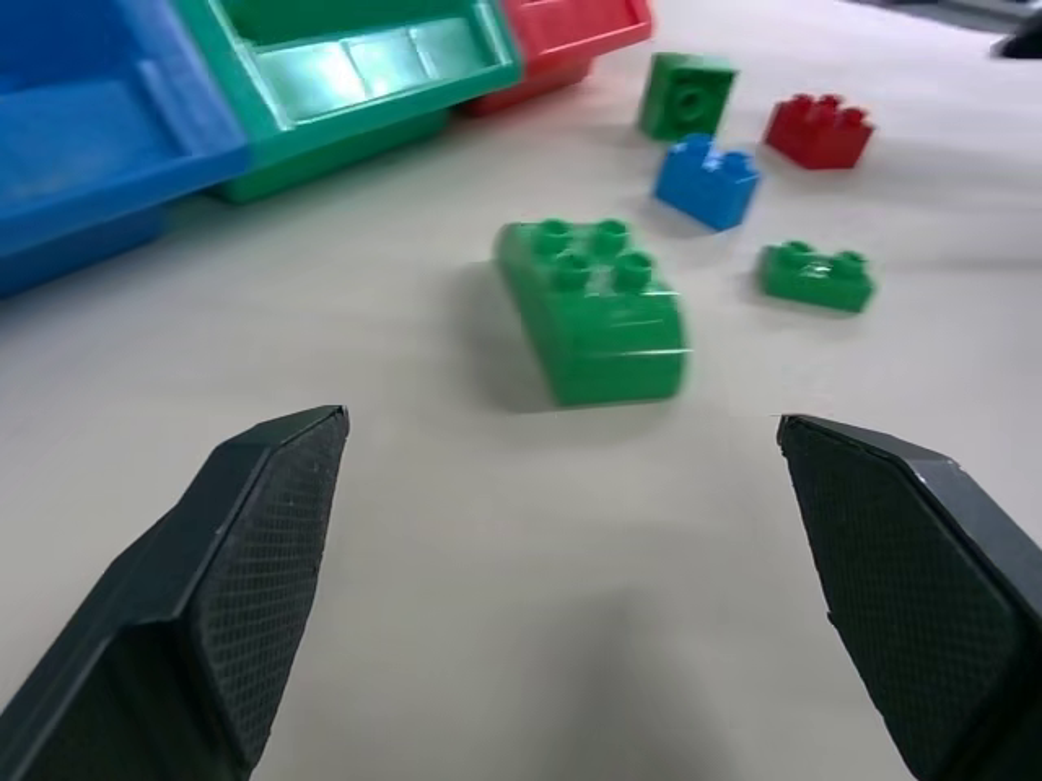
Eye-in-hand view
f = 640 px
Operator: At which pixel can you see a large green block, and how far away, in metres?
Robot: x=591, y=309, 0.147 metres
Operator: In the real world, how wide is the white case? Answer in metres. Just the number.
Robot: No white case in this image.
